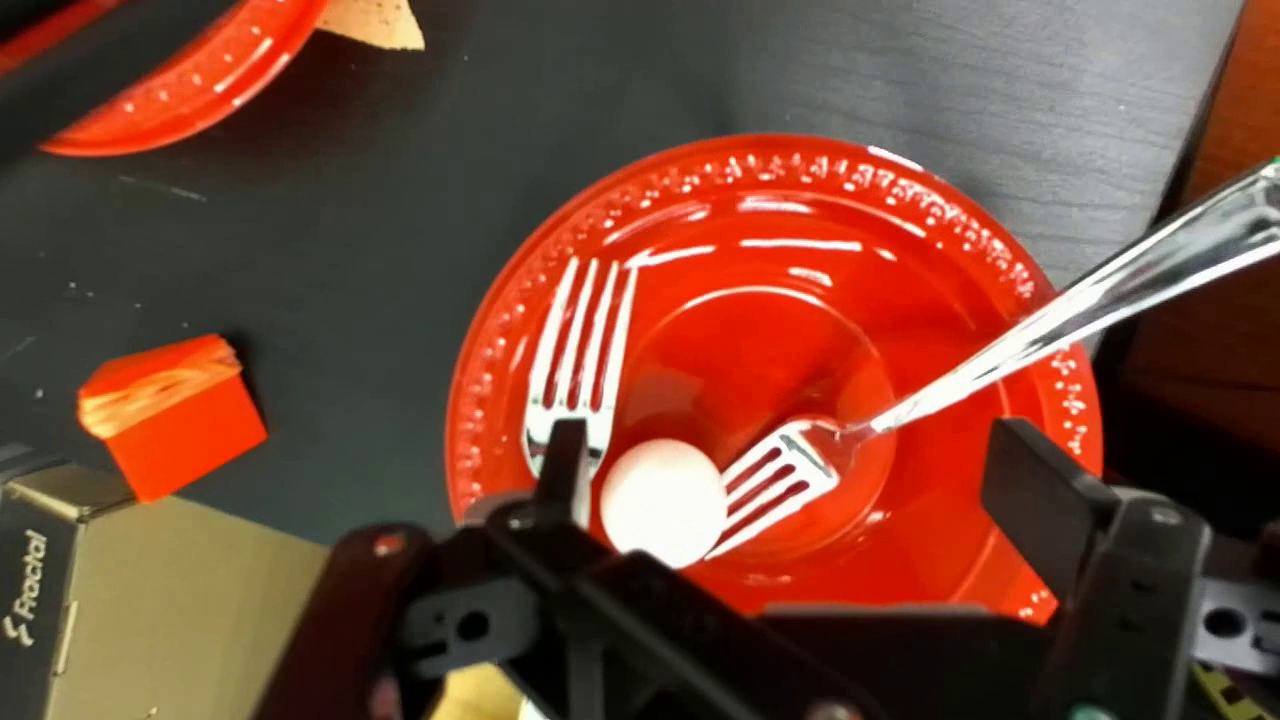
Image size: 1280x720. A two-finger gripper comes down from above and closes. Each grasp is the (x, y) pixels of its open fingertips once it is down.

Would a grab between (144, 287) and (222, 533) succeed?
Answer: Yes

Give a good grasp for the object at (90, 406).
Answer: [[125, 300], [243, 512]]

